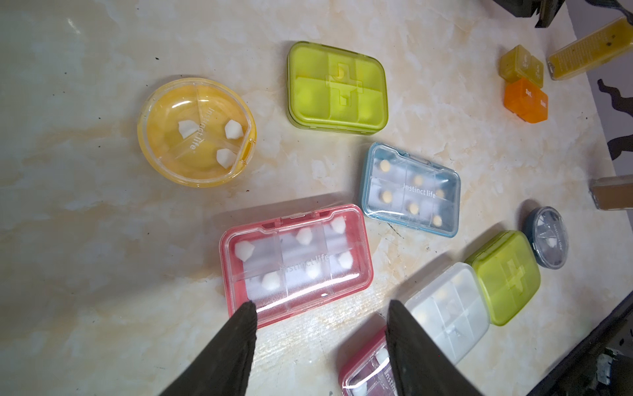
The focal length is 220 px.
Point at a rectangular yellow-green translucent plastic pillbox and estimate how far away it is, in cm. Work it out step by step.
Location: (337, 83)
Edges: (333, 131), (341, 49)
Span in pixels = sqrt((341 - 333)^2 + (131 - 49)^2) = 82 px
Real span ≈ 7.3 cm
Distance = focal length * real span / span in pixels = 220 * 7.3 / 82 = 19.6 cm
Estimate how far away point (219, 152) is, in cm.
16.9
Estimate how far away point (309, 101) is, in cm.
19.0
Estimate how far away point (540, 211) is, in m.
0.289
